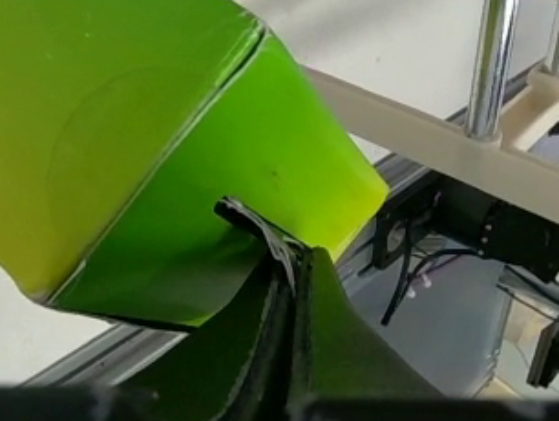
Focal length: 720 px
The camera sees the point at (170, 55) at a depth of 12 centimetres.
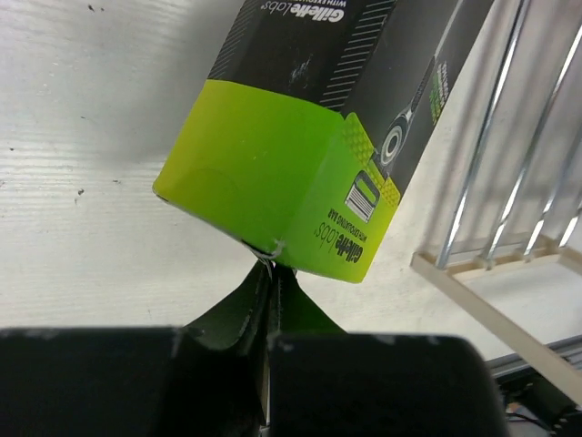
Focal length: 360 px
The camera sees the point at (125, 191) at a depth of 20 centimetres.
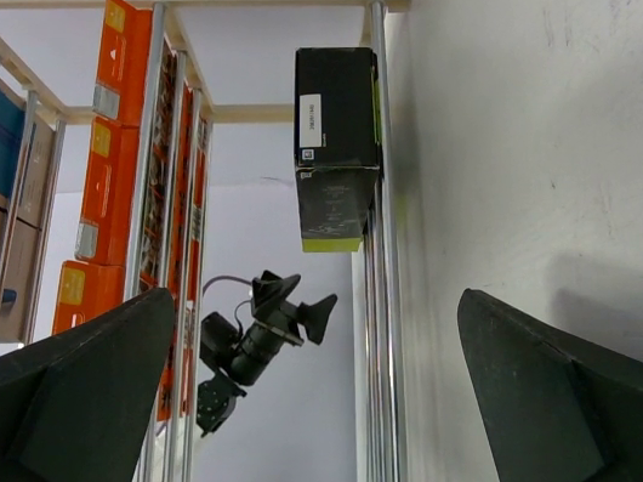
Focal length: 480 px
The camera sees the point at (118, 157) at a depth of 32 centimetres.
